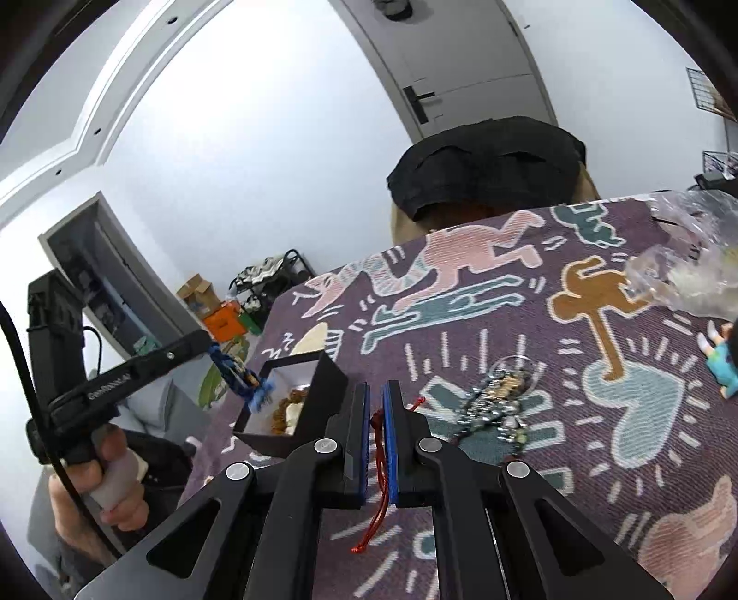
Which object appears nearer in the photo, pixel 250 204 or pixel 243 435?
pixel 243 435

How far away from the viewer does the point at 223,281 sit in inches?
89.29

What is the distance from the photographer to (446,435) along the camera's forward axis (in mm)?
242

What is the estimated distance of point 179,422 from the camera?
1.230 m

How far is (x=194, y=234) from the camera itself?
6.418 feet

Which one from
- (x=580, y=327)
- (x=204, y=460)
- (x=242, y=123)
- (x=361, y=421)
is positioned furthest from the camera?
(x=242, y=123)

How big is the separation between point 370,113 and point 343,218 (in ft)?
2.306

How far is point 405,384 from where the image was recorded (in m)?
0.312

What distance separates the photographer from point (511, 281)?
0.348 metres

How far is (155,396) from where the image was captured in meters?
1.212

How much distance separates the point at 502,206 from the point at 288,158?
1.474 meters

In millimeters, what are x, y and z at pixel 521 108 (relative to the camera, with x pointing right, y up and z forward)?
(831, 1171, 1108)

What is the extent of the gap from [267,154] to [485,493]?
1.942 meters

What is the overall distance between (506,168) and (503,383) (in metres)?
0.501

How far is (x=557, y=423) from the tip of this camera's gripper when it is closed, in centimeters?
17.8

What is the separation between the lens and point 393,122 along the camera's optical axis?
4.327 feet

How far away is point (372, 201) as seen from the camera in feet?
5.462

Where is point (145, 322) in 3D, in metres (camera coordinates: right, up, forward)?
(-2.546, -0.051, 2.434)

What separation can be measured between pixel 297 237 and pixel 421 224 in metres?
1.466

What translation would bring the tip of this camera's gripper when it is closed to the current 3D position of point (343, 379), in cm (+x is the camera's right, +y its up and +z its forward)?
(-3.8, -4.0, 21.8)

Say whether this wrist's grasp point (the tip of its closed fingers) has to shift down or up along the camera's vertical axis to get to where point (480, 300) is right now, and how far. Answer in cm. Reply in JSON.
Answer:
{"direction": "up", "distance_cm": 5.9}

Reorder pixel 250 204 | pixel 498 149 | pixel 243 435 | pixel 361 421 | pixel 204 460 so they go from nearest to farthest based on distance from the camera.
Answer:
pixel 361 421
pixel 243 435
pixel 204 460
pixel 498 149
pixel 250 204

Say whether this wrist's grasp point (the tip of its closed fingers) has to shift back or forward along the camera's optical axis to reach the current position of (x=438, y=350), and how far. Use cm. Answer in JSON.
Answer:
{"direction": "forward", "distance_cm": 19.5}

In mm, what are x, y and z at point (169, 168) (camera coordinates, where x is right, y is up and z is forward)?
(-1576, 1158, 1552)

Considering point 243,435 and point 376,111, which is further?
point 376,111

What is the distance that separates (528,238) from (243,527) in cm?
46.9

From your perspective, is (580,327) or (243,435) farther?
(243,435)
